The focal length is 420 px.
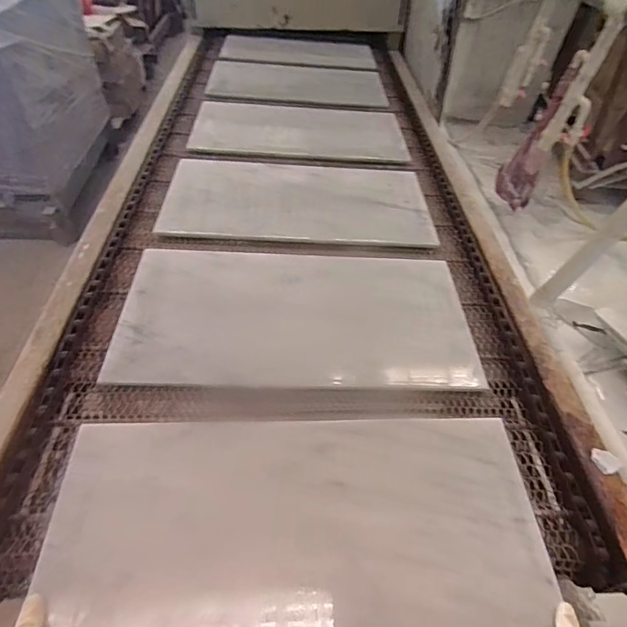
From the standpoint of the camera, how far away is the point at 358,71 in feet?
4.769

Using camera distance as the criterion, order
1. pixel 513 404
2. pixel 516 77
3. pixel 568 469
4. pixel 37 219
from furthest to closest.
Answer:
pixel 516 77 > pixel 37 219 > pixel 513 404 > pixel 568 469

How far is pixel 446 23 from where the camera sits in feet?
3.771

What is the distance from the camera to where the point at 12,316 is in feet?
4.976

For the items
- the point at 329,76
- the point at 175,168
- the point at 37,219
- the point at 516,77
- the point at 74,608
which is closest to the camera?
the point at 74,608

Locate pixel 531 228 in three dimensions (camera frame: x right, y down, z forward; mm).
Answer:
(1083, -424, 2086)

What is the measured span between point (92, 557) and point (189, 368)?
0.271 metres

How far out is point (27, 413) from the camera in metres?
0.592

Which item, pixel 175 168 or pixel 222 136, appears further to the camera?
pixel 222 136

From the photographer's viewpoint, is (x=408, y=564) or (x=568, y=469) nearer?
(x=408, y=564)

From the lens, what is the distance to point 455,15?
1.121 metres

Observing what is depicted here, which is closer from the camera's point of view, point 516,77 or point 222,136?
point 222,136

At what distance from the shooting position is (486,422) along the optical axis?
1.918ft

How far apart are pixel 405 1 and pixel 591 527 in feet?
5.706

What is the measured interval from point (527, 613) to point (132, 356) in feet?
2.028

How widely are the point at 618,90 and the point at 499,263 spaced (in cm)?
189.1

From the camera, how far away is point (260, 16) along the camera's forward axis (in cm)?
155.6

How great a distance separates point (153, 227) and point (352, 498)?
0.640 m

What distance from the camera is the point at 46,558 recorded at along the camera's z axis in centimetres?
48.3

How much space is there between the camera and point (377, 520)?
1.770 feet

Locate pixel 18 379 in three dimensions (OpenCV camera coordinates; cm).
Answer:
(-43.5, 9.7, 62.0)

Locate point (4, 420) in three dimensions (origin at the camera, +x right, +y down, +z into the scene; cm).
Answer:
(-43.1, 15.0, 58.8)

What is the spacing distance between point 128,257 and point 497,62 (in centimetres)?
244.5
